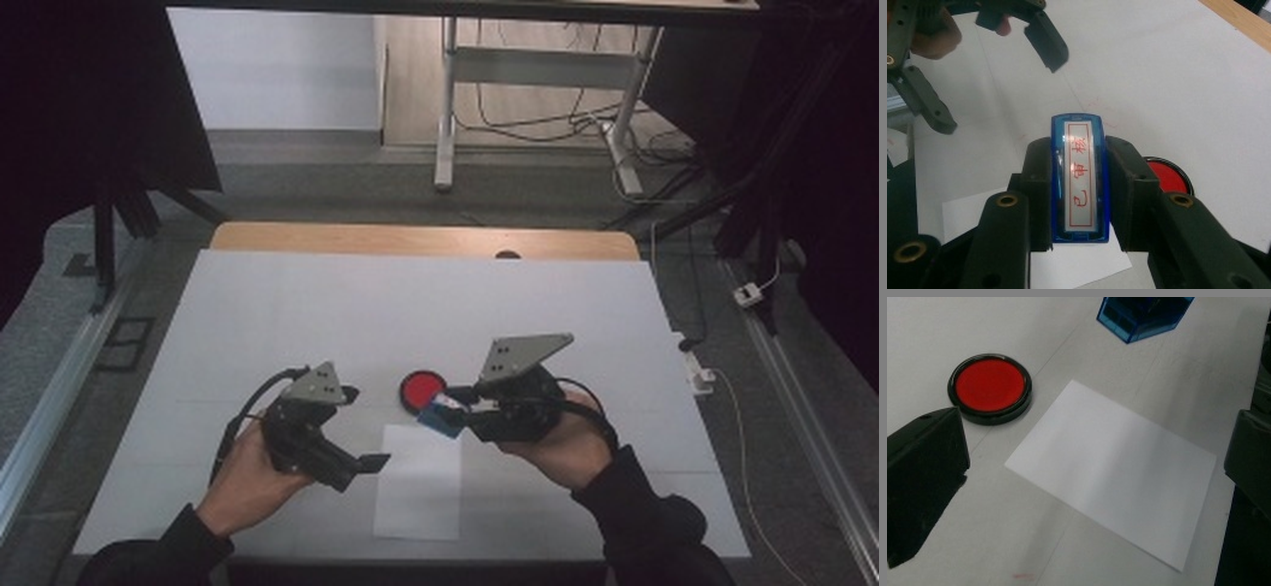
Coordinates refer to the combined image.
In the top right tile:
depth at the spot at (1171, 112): 328 millimeters
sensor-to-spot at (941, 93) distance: 326 millimeters
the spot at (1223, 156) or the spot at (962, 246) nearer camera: the spot at (962, 246)
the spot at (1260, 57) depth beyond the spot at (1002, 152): 120 millimeters
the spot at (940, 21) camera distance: 192 millimeters
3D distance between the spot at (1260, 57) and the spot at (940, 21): 423 millimeters
